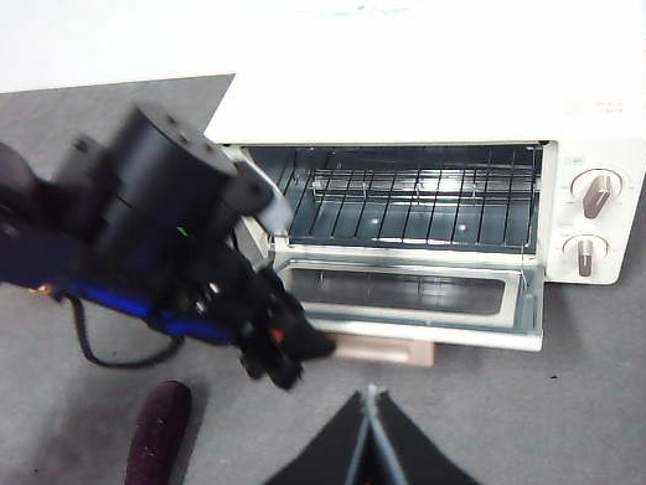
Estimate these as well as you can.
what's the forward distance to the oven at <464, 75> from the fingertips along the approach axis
389mm.

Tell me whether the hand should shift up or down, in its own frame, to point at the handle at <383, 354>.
Down.

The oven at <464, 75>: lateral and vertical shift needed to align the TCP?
Right 76mm and up 75mm.

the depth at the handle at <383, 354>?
528mm.

